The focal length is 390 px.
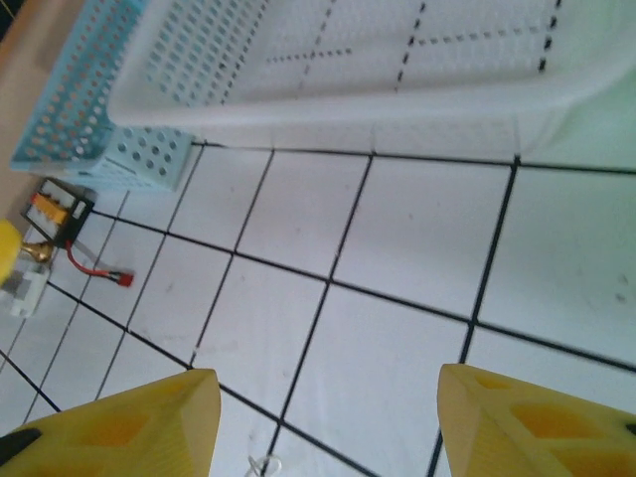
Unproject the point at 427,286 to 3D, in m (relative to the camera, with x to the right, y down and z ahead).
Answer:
(0.068, 0.027, 0.241)

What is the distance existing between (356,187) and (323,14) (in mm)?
196

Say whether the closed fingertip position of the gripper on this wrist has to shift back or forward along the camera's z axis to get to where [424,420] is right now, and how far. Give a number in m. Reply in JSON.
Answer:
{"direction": "forward", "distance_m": 0.125}

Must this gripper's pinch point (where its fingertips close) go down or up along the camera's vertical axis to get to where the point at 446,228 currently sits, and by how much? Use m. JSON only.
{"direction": "up", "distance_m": 0.044}

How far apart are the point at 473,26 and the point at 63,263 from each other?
19.76 inches

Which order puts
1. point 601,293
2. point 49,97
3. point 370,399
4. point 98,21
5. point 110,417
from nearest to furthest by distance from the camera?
point 110,417 < point 601,293 < point 370,399 < point 49,97 < point 98,21

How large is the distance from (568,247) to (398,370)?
11.6cm

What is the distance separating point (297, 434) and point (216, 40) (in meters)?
0.347

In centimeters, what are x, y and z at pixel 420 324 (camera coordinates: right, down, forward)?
(6.2, 4.9, 23.6)

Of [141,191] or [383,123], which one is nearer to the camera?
[383,123]

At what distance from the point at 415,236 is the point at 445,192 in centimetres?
3.5

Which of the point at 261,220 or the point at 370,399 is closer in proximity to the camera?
the point at 370,399

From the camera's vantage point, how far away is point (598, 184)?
0.212 metres

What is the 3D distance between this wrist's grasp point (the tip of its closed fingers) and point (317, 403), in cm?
17.5

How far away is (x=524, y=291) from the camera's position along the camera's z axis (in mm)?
214

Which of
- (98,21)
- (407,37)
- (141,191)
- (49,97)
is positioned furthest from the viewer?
(98,21)

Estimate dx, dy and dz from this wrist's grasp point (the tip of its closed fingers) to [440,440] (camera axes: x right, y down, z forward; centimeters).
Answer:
(6.4, 7.2, 11.7)

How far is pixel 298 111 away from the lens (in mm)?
195

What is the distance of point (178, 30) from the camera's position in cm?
34.3

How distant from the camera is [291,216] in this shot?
31.6 centimetres

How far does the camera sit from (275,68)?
0.383m

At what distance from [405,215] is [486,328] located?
0.089m

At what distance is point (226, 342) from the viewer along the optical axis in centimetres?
30.7

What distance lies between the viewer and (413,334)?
236mm

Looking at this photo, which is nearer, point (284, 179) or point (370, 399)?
point (370, 399)

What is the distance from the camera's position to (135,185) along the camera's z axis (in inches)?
16.16

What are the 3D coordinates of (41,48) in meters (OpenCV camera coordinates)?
(-0.421, -0.296, 0.592)
